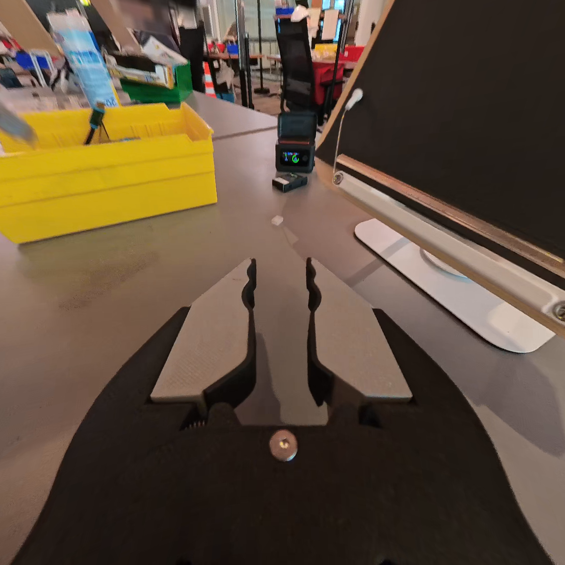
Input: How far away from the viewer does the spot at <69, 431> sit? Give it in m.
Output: I'd say 0.163m.
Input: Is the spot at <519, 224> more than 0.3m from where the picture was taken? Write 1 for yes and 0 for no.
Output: 0
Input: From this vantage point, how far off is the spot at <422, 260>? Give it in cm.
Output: I'd estimate 28.8cm.
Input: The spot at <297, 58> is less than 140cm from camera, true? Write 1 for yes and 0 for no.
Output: 0
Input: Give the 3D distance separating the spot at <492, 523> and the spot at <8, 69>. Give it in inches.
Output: 97.6in or so.
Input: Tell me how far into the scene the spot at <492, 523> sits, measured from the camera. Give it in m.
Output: Estimated at 0.043m.
